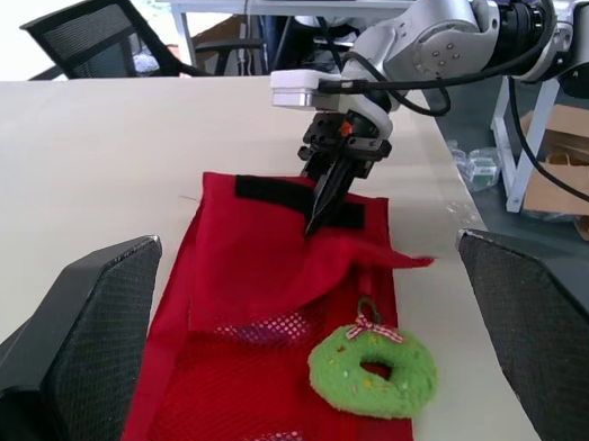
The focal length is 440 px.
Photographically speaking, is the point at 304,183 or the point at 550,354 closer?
the point at 550,354

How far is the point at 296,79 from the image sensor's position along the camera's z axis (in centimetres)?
30.7

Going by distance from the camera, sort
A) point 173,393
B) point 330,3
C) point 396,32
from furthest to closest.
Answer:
point 330,3, point 396,32, point 173,393

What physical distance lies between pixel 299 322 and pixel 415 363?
0.077 meters

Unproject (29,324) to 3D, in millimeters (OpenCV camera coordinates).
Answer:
(-39, 15, 62)

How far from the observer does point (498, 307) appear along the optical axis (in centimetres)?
8.9

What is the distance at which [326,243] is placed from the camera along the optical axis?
1.075 ft

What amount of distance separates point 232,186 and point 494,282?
0.868 feet

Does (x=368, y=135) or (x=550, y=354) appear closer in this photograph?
(x=550, y=354)

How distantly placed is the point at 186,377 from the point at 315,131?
0.682ft

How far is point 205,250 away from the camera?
309 mm

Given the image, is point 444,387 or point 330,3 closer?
point 444,387

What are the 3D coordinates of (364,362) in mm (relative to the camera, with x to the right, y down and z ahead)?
(41, 84, 266)

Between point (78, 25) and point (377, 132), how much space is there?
89.8 cm

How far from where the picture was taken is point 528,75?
1.147 feet

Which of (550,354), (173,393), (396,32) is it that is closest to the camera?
(550,354)

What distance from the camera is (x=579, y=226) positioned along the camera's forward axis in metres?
1.423

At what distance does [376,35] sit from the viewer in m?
0.365

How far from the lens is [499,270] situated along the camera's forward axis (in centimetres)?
8.7

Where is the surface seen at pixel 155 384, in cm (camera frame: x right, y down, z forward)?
(-8.3, 9.8, 26.3)

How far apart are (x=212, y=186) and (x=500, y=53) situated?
0.243 meters

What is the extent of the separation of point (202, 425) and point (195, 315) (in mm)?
69

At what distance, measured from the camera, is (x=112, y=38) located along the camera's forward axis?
1.024 metres
